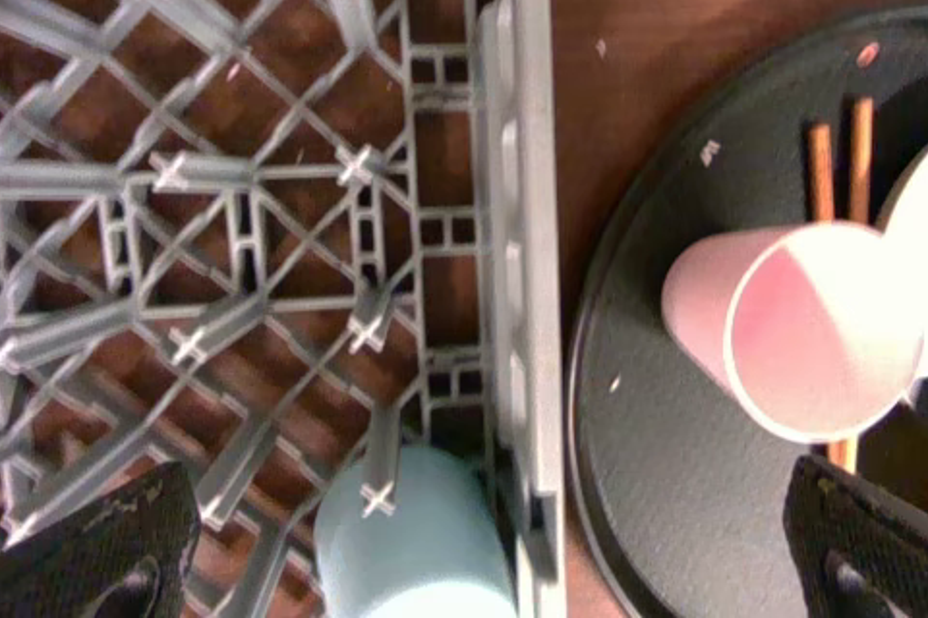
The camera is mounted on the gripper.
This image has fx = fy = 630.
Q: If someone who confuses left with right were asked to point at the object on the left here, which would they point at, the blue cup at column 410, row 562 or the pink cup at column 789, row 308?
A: the pink cup
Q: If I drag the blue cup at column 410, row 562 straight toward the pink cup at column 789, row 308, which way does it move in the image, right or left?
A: right
